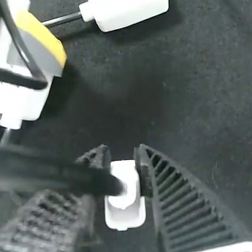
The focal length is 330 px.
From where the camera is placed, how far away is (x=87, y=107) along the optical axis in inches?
8.40

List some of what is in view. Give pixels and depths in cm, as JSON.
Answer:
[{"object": "small white plug", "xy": [125, 206], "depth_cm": 11.8}]

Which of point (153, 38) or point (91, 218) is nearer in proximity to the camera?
point (91, 218)

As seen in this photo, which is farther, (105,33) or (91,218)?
(105,33)

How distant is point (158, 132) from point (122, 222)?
3.42 inches

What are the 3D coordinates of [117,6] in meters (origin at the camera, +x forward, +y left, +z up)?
(0.206, 0.006, 0.075)

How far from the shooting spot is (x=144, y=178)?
0.121 meters

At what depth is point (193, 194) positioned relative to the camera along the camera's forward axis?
0.332 ft

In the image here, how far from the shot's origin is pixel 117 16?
8.23 inches

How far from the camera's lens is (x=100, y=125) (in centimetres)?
20.9

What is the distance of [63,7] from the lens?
0.234m

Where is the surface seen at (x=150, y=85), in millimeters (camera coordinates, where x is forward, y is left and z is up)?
(209, -16, 26)

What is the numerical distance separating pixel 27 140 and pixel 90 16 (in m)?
0.089

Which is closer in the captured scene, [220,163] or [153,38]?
[220,163]

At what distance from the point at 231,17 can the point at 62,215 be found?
0.172 metres

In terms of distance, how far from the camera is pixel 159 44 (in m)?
0.215

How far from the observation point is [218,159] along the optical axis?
0.626ft
